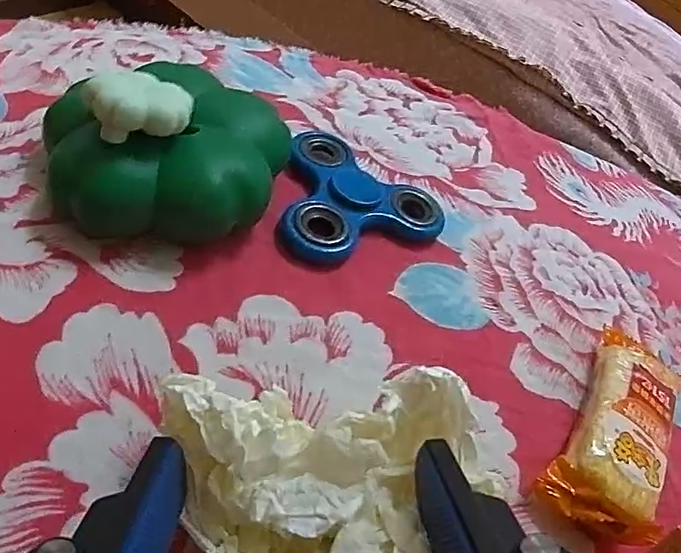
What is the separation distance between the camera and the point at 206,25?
42.25 inches

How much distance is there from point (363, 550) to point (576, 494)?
0.08 m

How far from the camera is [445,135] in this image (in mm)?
280

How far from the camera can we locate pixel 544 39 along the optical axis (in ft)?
2.42

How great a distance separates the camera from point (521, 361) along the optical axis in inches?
7.46

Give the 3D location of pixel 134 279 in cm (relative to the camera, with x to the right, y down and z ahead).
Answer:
(-6.6, 0.0, 16.0)

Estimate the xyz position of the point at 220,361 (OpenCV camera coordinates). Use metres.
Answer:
(-0.035, 0.025, 0.151)

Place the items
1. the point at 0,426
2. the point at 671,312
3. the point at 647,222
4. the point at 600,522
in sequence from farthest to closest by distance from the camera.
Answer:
the point at 647,222
the point at 671,312
the point at 600,522
the point at 0,426

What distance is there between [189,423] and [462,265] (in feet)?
0.44

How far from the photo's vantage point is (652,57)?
3.299ft

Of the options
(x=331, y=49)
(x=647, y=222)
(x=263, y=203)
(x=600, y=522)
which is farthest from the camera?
(x=331, y=49)

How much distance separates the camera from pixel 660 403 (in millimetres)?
170

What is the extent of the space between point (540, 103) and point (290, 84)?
1.861ft

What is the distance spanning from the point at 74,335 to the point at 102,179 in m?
0.05

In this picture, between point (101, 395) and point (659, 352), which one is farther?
point (659, 352)

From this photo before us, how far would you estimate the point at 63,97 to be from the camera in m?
0.17

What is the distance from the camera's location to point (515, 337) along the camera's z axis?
19.7cm

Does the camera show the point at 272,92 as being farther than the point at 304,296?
Yes

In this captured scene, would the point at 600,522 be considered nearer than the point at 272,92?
Yes

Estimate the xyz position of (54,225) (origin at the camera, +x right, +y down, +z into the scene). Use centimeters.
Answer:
(-9.8, -1.9, 16.3)

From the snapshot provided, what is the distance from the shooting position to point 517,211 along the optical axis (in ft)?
0.84

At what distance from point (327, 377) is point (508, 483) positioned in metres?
0.07

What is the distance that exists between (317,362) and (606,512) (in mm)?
106
